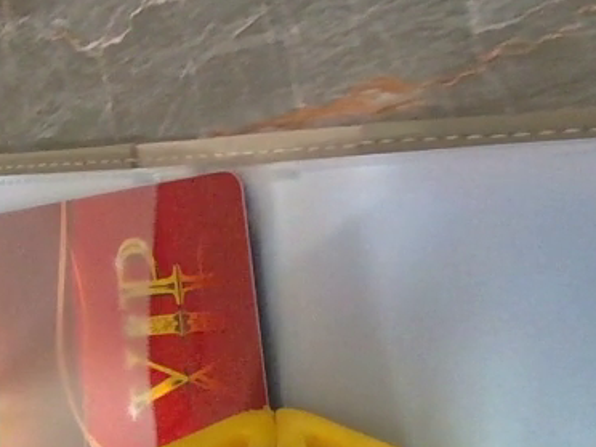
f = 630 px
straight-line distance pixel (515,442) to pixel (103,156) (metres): 0.086
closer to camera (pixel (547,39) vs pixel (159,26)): pixel (547,39)
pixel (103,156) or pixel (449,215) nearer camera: pixel (449,215)
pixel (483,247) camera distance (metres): 0.092
